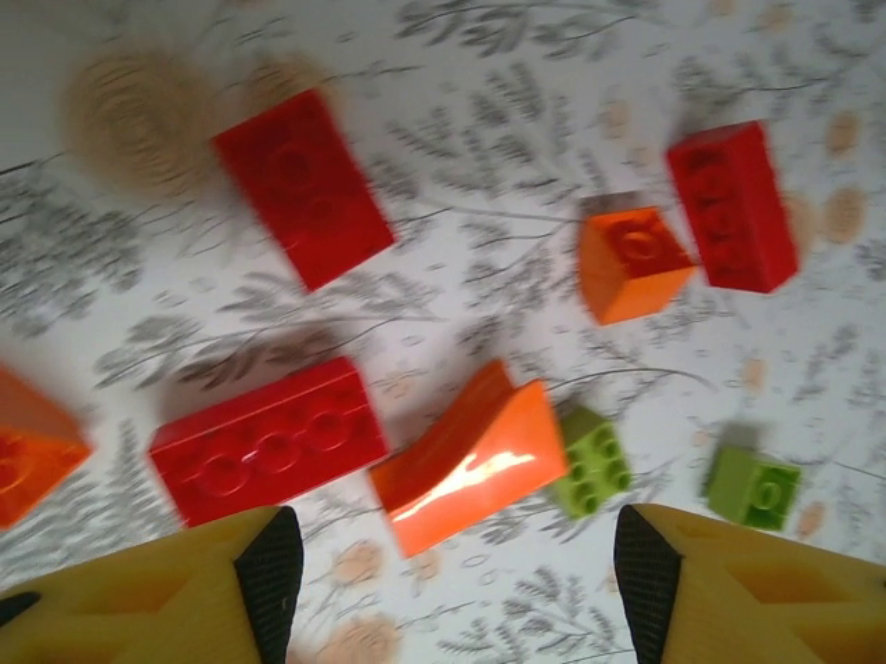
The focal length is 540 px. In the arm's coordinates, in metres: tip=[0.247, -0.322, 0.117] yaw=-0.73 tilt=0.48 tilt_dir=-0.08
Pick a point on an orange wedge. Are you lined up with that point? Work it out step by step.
Orange wedge: pixel (471, 457)
Where the gripper would land: (357, 406)
Gap right in the image ≈ 0.034 m
Gap up in the image ≈ -0.018 m
Image right, in the arm's axes = (cos(yaw), sin(yaw)) = (cos(-0.73), sin(-0.73)) = (0.745, -0.667)
Image up, in the arm's axes = (-sin(yaw), cos(yaw)) = (0.667, 0.745)
Move = gap right · image right + gap up · image up = 0.034 · (0.745, -0.667) + (-0.018) · (0.667, 0.745) = (0.013, -0.036) m
Goal = tip + move = (0.247, -0.322) + (0.013, -0.036) = (0.260, -0.358) m
Length of the move = √(0.013² + (-0.036)²) = 0.038 m
Lined up (within 0.02 m)? 0.038 ≥ 0.02, so no
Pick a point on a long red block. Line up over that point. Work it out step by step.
Long red block: pixel (270, 440)
Where the gripper would land: (357, 406)
Gap right in the image ≈ -0.026 m
Gap up in the image ≈ -0.007 m
Image right, in the arm's axes = (cos(yaw), sin(yaw)) = (cos(-0.73), sin(-0.73)) = (0.745, -0.667)
Image up, in the arm's axes = (-sin(yaw), cos(yaw)) = (0.667, 0.745)
Move = gap right · image right + gap up · image up = -0.026 · (0.745, -0.667) + (-0.007) · (0.667, 0.745) = (-0.024, 0.012) m
Goal = tip + move = (0.247, -0.322) + (-0.024, 0.012) = (0.223, -0.310) m
Length of the move = √((-0.024)² + 0.012²) = 0.027 m
Lined up already (within 0.02 m)? 0.027 ≥ 0.02, so no
